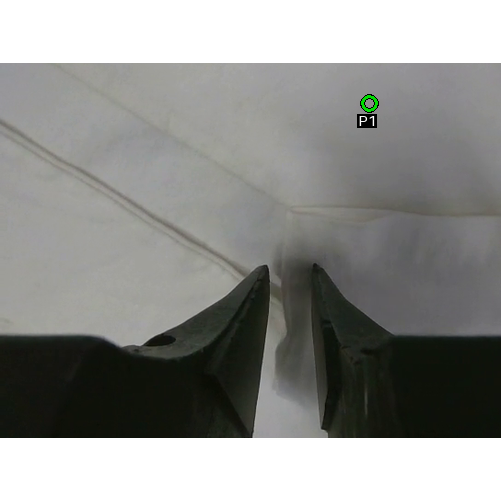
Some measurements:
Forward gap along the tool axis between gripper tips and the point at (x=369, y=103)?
1.2 in.
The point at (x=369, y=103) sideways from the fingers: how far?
Right: 1.1 in.
